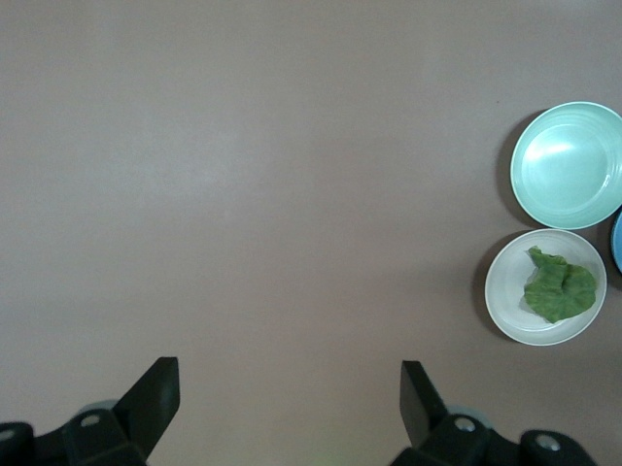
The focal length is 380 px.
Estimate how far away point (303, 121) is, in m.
0.605
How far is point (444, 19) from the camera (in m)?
0.582
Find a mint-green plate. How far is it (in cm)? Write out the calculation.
Position in the image: (567, 159)
Edge pixels: (566, 104), (566, 228)
Apparent span = 228 - 104 = 124 px
Physical span ≈ 19.4 cm
Depth = focal length · physical span / apparent span = 380 · 19.4 / 124 = 59.5 cm
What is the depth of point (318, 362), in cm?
65.7
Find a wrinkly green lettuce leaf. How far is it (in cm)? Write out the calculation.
Position in the image: (560, 293)
Edge pixels: (542, 316), (567, 263)
Apparent span = √((567 - 542)² + (316 - 263)²) = 59 px
Physical span ≈ 9.6 cm
Depth = focal length · physical span / apparent span = 380 · 9.6 / 59 = 61.8 cm
